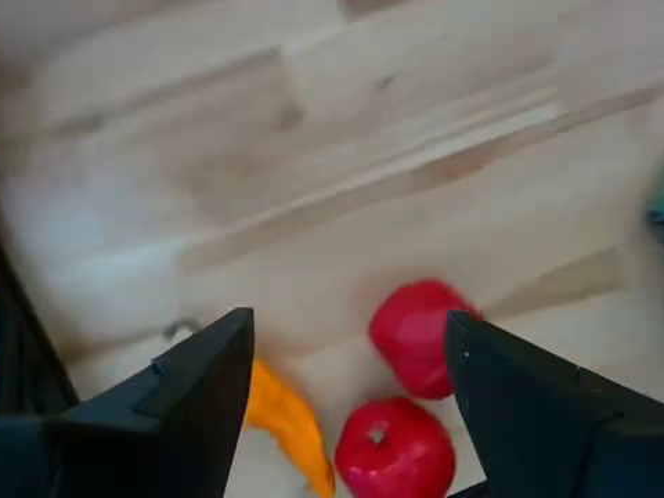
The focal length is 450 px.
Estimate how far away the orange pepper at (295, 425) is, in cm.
25.7
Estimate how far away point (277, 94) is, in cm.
25.0
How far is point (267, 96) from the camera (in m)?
0.250
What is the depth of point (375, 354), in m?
0.291
